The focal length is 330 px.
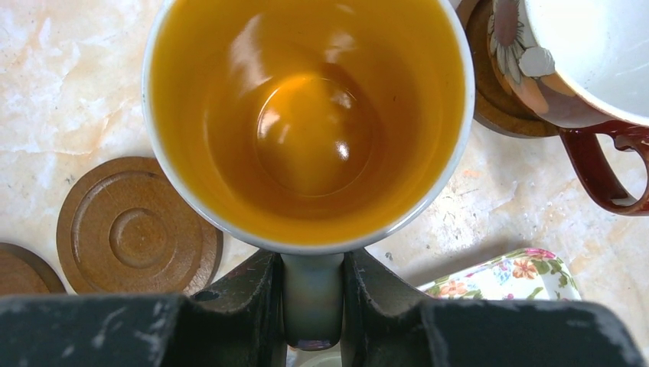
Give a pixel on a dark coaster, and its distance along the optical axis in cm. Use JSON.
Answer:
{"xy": [138, 225], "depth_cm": 21.7}

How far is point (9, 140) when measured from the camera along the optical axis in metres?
0.228

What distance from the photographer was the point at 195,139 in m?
0.108

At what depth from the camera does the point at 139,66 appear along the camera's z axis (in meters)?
0.222

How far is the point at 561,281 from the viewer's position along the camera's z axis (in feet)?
0.639

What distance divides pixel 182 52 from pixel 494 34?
0.138 m

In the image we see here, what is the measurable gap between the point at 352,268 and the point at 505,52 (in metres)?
0.123

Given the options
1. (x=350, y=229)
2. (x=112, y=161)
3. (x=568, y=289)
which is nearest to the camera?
(x=350, y=229)

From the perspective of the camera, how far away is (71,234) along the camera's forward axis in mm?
216

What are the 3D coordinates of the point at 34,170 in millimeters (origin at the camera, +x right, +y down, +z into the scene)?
(-202, -11, 228)

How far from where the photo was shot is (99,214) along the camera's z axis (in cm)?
21.6

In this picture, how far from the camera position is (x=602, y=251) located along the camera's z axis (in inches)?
8.14

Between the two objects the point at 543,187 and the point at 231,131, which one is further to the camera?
the point at 543,187

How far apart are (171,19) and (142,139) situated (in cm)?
15.6

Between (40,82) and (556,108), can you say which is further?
(40,82)

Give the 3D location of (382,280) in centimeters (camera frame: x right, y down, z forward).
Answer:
(1.5, 2.5, 8.5)

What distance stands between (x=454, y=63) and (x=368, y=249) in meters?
0.148

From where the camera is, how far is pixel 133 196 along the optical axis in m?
0.215
